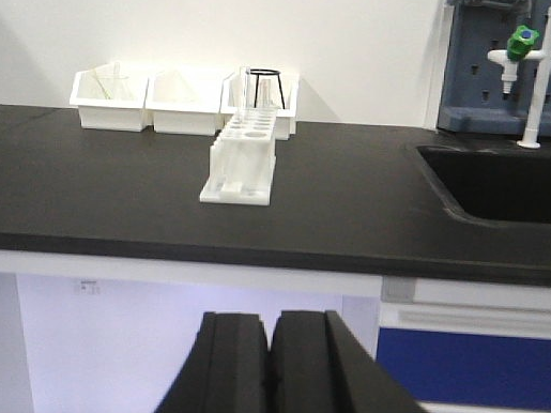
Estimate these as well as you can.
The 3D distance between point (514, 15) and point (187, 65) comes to seven hundred thirty-seven millimetres.
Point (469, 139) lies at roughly one thousand one hundred sixty-two millimetres from the camera.
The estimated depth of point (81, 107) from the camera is one thousand one hundred one millimetres.
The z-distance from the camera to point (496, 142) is one thousand one hundred forty-nine millimetres.
